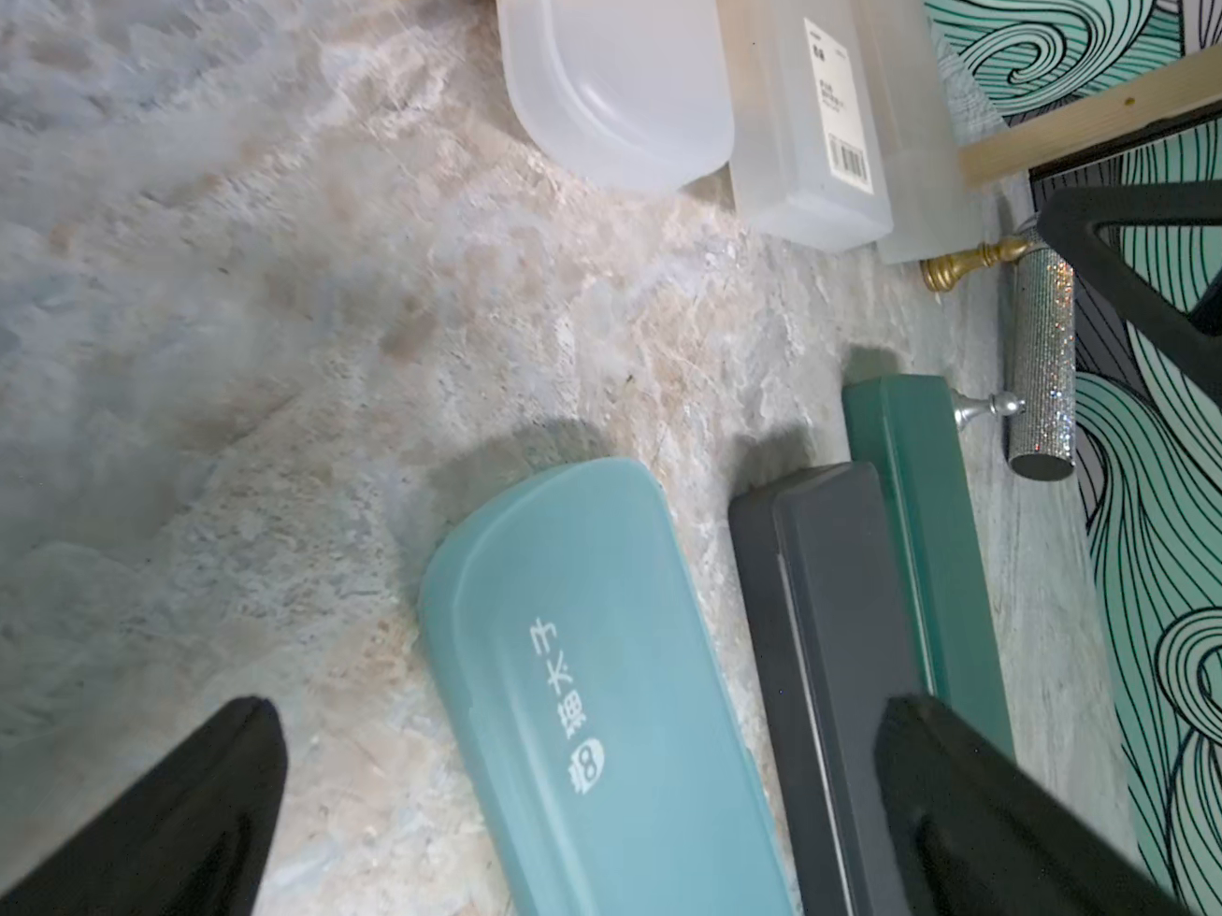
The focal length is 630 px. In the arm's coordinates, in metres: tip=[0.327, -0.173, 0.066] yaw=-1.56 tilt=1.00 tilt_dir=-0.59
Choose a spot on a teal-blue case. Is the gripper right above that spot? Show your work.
Teal-blue case: pixel (558, 607)
Spot straight below the gripper: (402, 680)
Error right in the image ≈ 0.029 m
Error up in the image ≈ 0.014 m
Image right, in the arm's axes = (cos(yaw), sin(yaw)) = (cos(-1.56), sin(-1.56)) = (0.011, -1.000)
Image up, in the arm's axes = (-sin(yaw), cos(yaw)) = (1.000, 0.011)
Move = error right · image right + error up · image up = 0.029 · (0.011, -1.000) + 0.014 · (1.000, 0.011) = (0.014, -0.029) m
Target = tip + move = (0.327, -0.173) + (0.014, -0.029) = (0.341, -0.202) m
Length of the move = √(0.014² + (-0.029)²) = 0.032 m
Lined up (within 0.02 m)? 0.032 ≥ 0.02, so no
